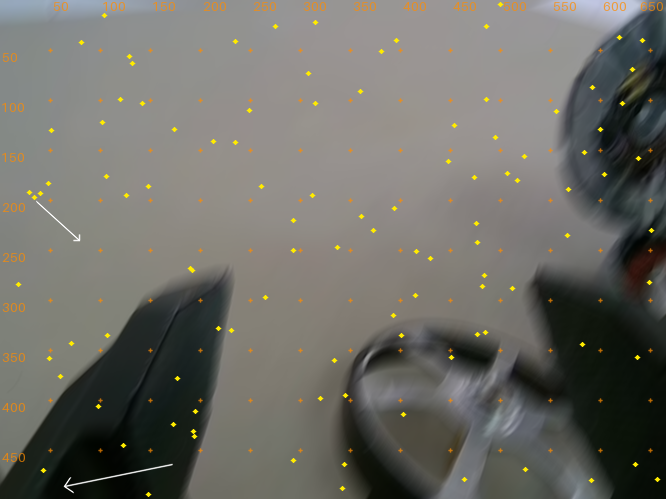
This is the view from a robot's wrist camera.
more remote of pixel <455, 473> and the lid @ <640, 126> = The lid @ <640, 126>
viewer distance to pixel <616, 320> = 7.3 centimeters
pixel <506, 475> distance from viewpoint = 13.9 centimeters
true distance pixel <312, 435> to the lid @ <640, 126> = 16.8 centimeters
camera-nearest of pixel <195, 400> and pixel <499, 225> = Pixel <195, 400>
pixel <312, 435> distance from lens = 14.1 centimeters
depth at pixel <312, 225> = 22.7 centimeters
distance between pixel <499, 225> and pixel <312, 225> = 9.7 centimeters
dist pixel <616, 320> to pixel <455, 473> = 5.6 centimeters
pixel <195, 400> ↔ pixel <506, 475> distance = 10.5 centimeters
